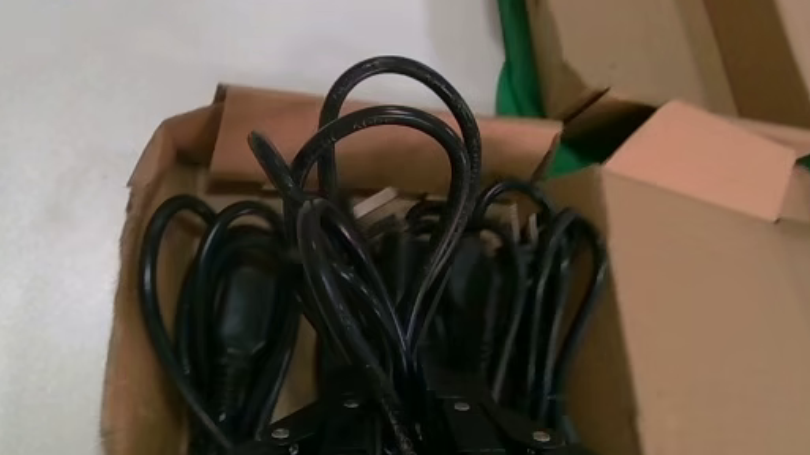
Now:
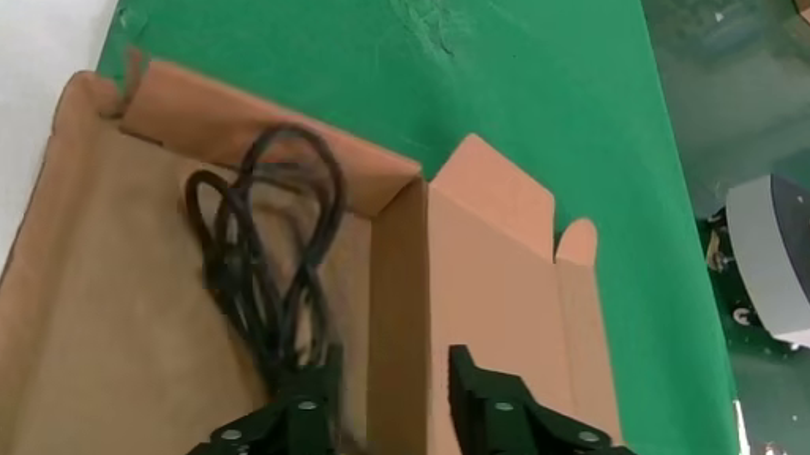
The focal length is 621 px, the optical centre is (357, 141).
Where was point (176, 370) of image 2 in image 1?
[594, 6]
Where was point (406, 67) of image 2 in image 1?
out of view
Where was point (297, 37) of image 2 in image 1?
out of view
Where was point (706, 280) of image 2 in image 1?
out of view
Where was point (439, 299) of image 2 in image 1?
out of view
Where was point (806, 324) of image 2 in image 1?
out of view
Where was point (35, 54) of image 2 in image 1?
out of view
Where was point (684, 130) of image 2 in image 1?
out of view
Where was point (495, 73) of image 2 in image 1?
out of view
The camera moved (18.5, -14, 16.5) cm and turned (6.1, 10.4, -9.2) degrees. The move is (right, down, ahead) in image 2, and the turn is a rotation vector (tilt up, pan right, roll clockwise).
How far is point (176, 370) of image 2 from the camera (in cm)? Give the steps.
Match in image 1: (594, 6)
Lens distortion: small
With the camera's turn undone = (594, 6) rotated by (-6.1, -10.4, 9.2) degrees = (482, 107)
Shift in x = 482 - 176 = 306 px
Pixels from centre = 482 - 357 = 125 px
Depth = (focal length * move right - pixels from centre * move ahead) / shift = (621 * 18.5 - 125 * 16.5) / 306 = (11488.5 - 2062.5) / 306 = 9426 / 306 = 30.8 cm
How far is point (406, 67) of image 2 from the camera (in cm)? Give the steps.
Match in image 1: out of view, so can't triangulate
Depth by eye: about 49.2 cm
